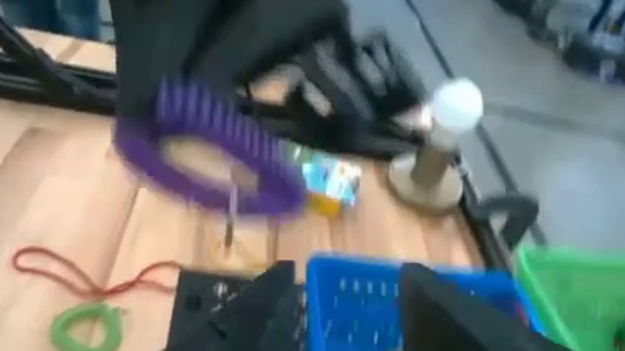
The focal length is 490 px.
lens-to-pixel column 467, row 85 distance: 53.5 centimetres
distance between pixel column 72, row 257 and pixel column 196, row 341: 40.4 centimetres
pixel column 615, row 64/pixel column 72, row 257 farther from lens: pixel column 615, row 64
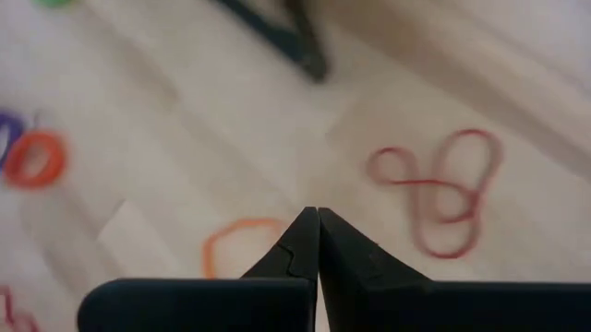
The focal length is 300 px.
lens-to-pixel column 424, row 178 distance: 18.4 centimetres
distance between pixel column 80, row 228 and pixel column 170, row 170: 9.6 centimetres
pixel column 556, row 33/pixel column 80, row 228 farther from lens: pixel column 80, row 228
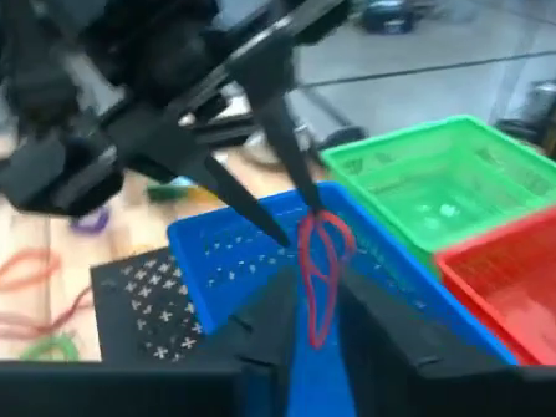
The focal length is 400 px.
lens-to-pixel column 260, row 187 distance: 58.5 centimetres
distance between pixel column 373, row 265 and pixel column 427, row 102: 298.8 centimetres
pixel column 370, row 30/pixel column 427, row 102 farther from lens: pixel column 370, row 30
